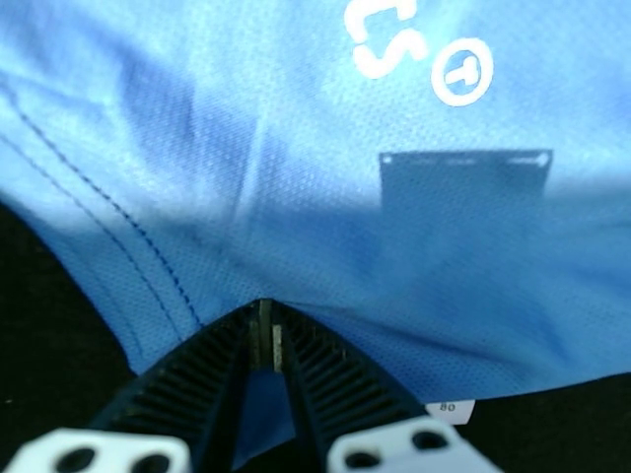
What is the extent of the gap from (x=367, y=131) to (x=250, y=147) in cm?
3.0

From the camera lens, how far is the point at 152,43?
0.355 ft

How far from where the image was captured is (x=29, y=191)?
0.372ft

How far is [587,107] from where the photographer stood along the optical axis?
0.371 feet

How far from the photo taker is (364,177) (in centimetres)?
11.7

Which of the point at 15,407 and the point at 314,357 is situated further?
the point at 15,407

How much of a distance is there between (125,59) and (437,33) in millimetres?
76

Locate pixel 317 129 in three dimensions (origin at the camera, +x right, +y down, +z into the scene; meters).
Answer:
(0.004, -0.025, 0.114)

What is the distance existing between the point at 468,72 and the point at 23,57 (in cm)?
10.8

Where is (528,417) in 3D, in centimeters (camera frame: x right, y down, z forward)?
(7.3, 6.1, 14.7)

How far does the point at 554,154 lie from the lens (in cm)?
11.6

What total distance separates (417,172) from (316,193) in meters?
0.027

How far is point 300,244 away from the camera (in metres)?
0.120

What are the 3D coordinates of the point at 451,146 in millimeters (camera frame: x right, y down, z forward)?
(38, -21, 116)

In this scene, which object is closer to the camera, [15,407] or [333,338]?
[333,338]

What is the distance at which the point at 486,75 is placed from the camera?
112 mm

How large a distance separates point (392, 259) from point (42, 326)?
10.4 centimetres

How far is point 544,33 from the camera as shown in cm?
10.8

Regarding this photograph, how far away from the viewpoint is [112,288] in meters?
0.123

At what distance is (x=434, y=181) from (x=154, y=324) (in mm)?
86
